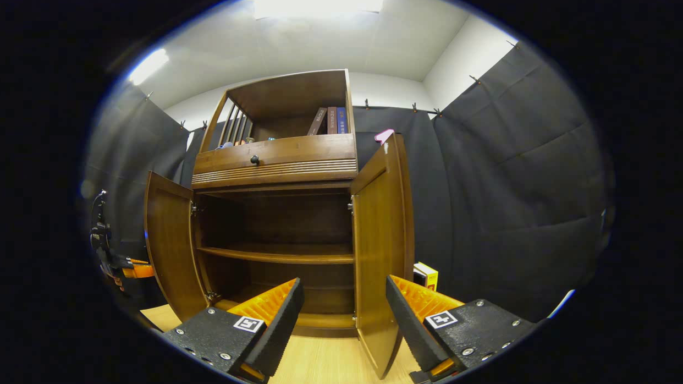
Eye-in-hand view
1. Tell me the distance from the camera to the spot at (x=423, y=153). Answer in centimeters. Number only.
109.8
2. In this picture, how far from the camera is the shelf at (x=279, y=254)? Answer in centimeters. Number only.
50.8
3. What's the z-distance of the spot at (x=226, y=204) from the camera? Answer in centimeters. Number only.
69.5
4. The spot at (x=211, y=176) vs the spot at (x=375, y=157): how much deeper into the scene is the first? Answer in centimeters. Number only.
21.2
5. What depth does the camera see the brown wooden shoe cabinet at (x=274, y=159) at? Answer in centimeters. Number only.
48.3
6. Depth-wise, which is further back, the spot at (x=192, y=181) or the spot at (x=486, y=198)?
spot at (x=486, y=198)
7. Judge whether the spot at (x=407, y=87) lies more than 500 cm away from the camera. Yes or no?
No.
